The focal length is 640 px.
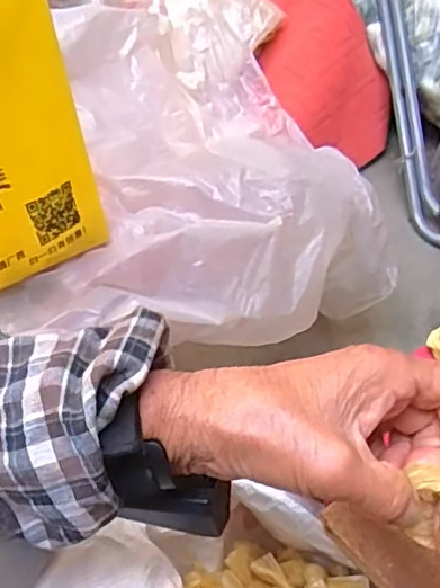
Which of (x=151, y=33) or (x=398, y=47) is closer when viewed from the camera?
(x=151, y=33)

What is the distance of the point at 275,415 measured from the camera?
0.777ft

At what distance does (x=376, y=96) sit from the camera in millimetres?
1018

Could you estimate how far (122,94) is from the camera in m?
0.74

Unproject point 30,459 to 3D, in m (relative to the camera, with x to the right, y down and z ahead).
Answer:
(-0.070, 0.061, 0.234)

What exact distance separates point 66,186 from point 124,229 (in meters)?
0.08

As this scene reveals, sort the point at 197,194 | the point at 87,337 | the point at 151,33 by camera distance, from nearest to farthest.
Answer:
the point at 87,337
the point at 197,194
the point at 151,33

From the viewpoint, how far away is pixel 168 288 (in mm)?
560

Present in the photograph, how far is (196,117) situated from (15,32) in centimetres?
43.2

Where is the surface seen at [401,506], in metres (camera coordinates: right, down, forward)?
(0.070, 0.082, 0.239)

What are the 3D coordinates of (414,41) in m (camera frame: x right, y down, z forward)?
(0.281, -0.360, 0.975)

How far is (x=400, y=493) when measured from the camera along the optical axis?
239 mm

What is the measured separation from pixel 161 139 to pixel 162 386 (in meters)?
0.48

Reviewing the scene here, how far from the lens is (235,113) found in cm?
90.8

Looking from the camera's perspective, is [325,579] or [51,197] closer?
[325,579]

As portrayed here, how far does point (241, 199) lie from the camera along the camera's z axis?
601 mm

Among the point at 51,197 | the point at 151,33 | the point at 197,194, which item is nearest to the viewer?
the point at 51,197

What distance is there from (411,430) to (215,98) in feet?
2.33

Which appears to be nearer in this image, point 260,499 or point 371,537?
point 371,537

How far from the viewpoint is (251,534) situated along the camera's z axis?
496 millimetres

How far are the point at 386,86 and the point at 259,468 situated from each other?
0.90 metres

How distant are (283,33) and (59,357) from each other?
0.92 metres

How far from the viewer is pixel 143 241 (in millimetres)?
559
